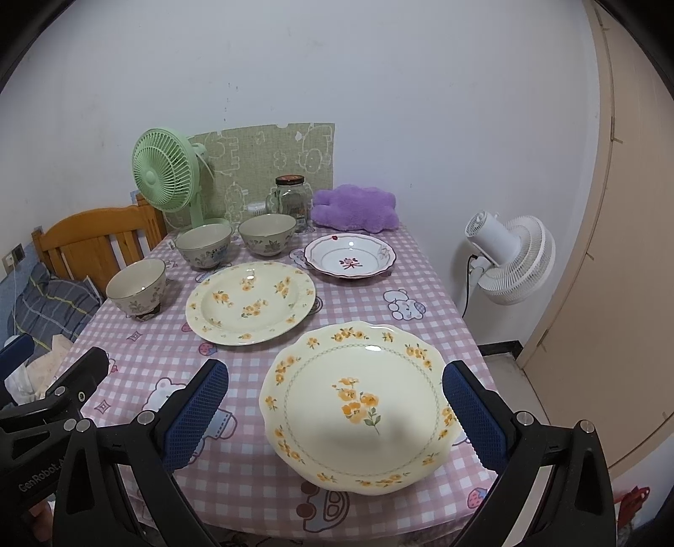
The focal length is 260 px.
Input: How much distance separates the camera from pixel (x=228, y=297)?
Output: About 418 mm
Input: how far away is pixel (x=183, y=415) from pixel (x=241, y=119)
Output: About 736 mm
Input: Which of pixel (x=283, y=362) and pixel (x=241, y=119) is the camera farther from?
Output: Pixel (x=241, y=119)
